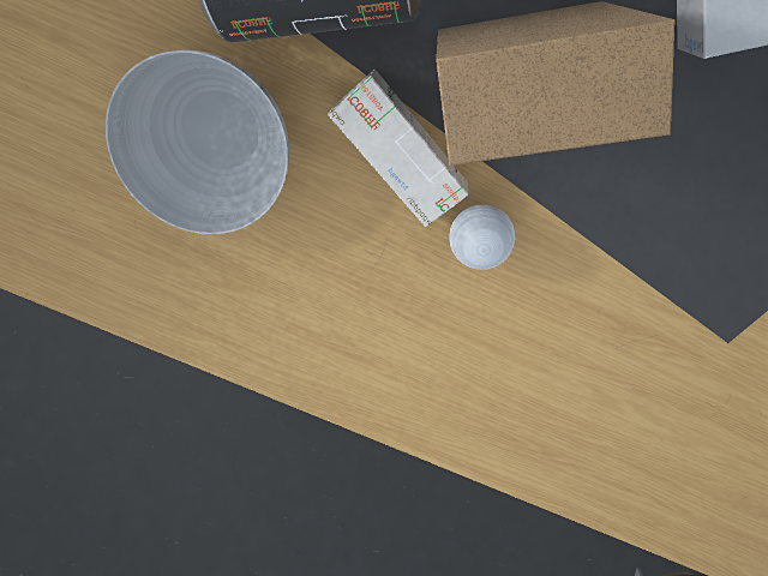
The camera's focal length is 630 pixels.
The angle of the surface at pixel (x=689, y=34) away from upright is 0 deg.
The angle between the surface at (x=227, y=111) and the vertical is 90 deg.
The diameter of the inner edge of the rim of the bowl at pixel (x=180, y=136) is 108mm.
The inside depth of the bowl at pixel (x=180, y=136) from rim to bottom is 45mm.
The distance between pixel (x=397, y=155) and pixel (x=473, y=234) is 68mm.
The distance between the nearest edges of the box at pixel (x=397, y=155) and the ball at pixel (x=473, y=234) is 9mm.
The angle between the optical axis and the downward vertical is 28 deg.
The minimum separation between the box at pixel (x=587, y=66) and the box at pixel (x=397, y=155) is 20mm.
